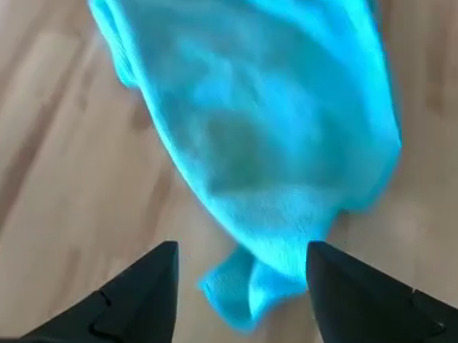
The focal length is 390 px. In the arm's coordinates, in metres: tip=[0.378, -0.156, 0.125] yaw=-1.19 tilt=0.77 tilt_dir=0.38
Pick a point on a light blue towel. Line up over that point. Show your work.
Light blue towel: pixel (249, 51)
Spot straight below the gripper: (231, 316)
Offset right in the image: about 0.016 m
Offset up in the image: about 0.183 m
Image right, in the arm's axes = (cos(yaw), sin(yaw)) = (cos(-1.19), sin(-1.19)) = (0.372, -0.928)
Image up, in the arm's axes = (-sin(yaw), cos(yaw)) = (0.928, 0.372)
Move = offset right * image right + offset up * image up = 0.016 * (0.372, -0.928) + 0.183 * (0.928, 0.372) = (0.176, 0.053) m
Goal = tip + move = (0.378, -0.156) + (0.176, 0.053) = (0.554, -0.103) m
Length of the move = sqrt(0.176^2 + 0.053^2) = 0.184 m
Lined up before the move (within 0.02 m)? 0.184 >= 0.02, so no
